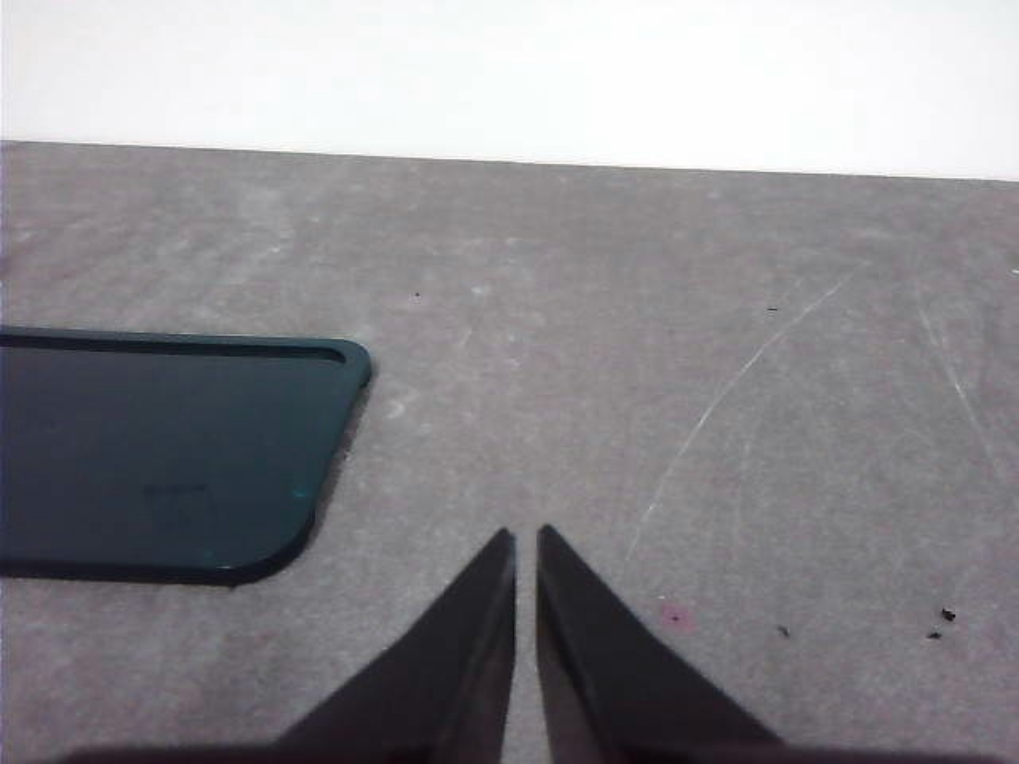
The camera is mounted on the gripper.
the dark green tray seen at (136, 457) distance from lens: 30.9 cm
